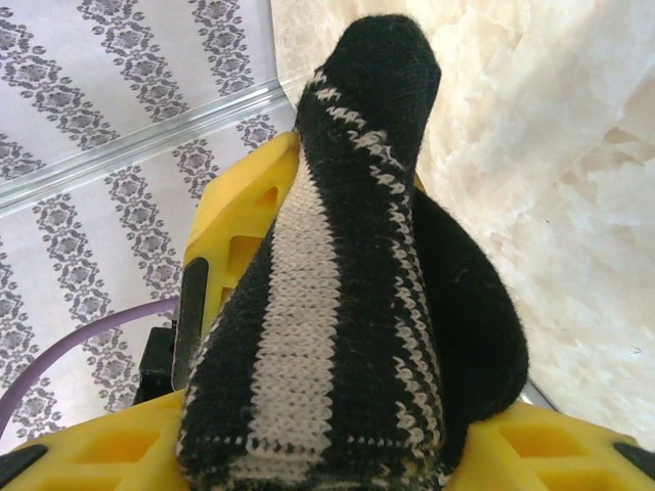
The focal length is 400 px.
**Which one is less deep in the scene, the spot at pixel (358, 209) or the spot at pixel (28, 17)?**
spot at pixel (358, 209)

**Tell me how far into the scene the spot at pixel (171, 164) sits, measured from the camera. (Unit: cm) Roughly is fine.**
77

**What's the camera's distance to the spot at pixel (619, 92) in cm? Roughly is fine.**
17

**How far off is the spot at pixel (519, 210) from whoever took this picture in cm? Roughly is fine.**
26

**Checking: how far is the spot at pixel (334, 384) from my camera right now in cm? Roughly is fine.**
6

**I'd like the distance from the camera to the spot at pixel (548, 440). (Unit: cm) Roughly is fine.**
7

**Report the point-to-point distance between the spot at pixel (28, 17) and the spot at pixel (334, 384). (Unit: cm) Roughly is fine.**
61

